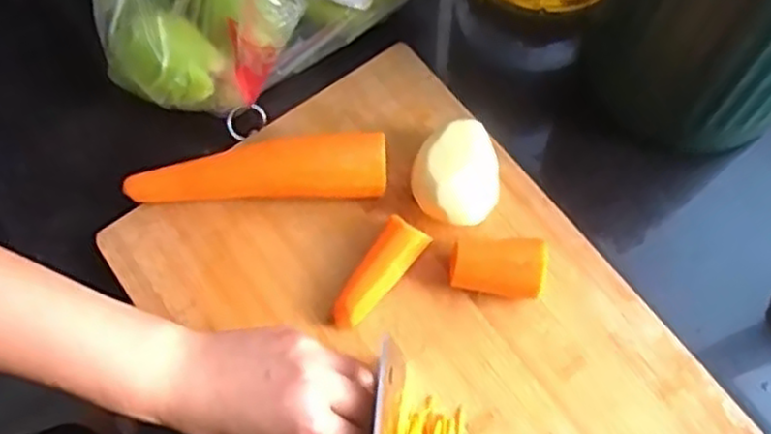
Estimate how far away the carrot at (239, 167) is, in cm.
50.1
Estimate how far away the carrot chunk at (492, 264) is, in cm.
47.7
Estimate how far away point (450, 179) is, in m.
0.48
